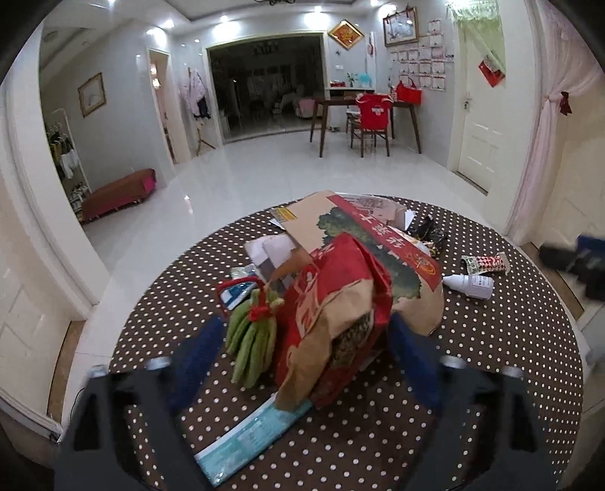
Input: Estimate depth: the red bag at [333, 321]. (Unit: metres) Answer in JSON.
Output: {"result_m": 0.09}
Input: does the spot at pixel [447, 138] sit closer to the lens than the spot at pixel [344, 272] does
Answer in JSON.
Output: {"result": false}
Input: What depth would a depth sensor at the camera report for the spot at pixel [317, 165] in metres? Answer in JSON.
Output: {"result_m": 2.53}
